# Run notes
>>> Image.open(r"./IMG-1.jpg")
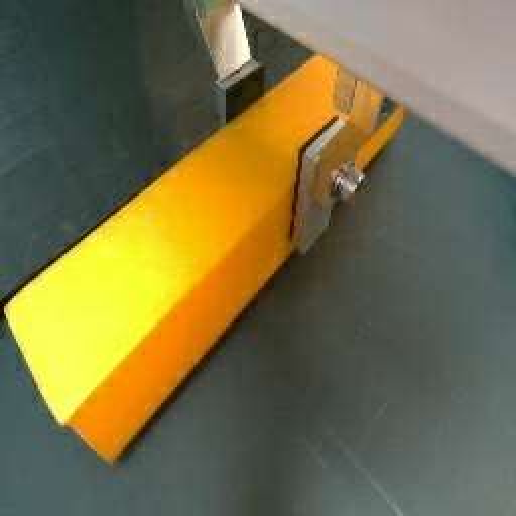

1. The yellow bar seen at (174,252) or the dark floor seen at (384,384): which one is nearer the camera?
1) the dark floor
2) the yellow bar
2) the yellow bar
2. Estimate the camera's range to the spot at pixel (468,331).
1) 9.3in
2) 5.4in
2) 5.4in
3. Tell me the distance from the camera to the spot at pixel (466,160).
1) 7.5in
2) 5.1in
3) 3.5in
1) 7.5in
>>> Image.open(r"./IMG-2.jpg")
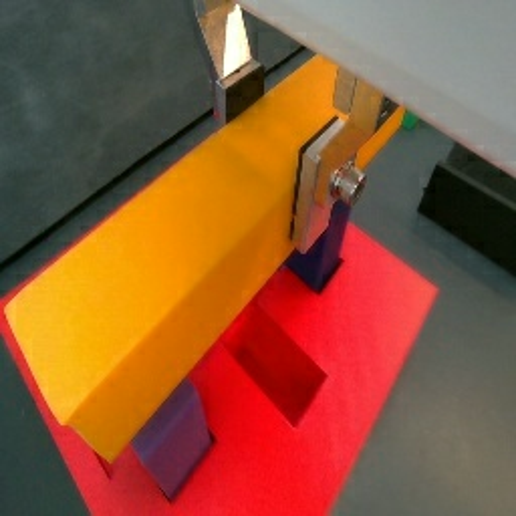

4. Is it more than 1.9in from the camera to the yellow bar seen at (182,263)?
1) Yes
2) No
1) Yes
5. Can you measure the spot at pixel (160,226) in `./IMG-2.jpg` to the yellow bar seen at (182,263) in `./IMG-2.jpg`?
0.6in
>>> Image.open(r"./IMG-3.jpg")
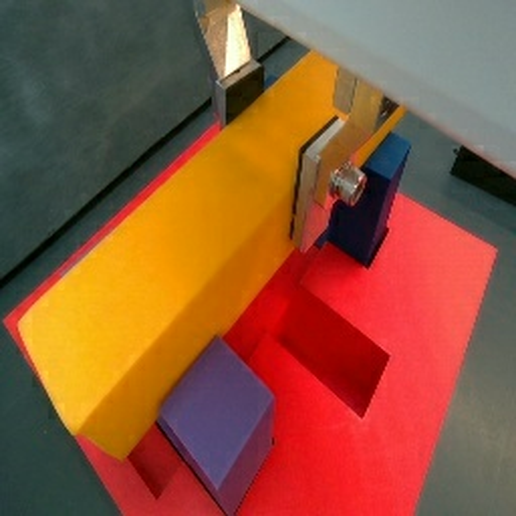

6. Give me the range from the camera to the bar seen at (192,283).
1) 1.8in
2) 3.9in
2) 3.9in
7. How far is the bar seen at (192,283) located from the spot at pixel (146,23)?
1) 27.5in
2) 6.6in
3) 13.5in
3) 13.5in
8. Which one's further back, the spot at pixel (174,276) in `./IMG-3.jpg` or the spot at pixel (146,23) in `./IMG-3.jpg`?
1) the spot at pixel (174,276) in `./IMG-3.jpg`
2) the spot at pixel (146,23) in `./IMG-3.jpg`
2) the spot at pixel (146,23) in `./IMG-3.jpg`
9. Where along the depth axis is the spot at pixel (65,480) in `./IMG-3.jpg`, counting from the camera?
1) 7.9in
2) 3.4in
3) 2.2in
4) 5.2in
1) 7.9in
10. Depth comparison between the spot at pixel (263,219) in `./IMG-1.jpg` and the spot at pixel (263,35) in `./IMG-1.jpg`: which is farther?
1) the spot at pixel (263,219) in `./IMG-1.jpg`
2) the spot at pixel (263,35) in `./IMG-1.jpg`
2) the spot at pixel (263,35) in `./IMG-1.jpg`
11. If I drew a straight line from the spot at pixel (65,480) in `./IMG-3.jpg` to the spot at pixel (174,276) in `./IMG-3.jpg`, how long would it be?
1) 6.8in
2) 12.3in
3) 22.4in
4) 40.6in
1) 6.8in
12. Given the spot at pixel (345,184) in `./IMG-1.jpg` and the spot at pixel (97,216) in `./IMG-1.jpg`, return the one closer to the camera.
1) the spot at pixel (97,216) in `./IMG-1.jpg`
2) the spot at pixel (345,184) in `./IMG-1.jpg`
2) the spot at pixel (345,184) in `./IMG-1.jpg`
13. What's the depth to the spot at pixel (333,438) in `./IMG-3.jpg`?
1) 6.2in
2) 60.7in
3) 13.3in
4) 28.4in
1) 6.2in
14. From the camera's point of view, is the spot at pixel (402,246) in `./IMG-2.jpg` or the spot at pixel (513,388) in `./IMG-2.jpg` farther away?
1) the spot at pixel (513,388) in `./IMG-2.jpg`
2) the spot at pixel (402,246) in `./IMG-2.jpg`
2) the spot at pixel (402,246) in `./IMG-2.jpg`
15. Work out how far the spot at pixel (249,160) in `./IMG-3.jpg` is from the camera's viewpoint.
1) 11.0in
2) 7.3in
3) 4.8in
3) 4.8in
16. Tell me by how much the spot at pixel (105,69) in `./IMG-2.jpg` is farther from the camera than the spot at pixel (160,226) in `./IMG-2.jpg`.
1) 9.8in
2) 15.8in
1) 9.8in
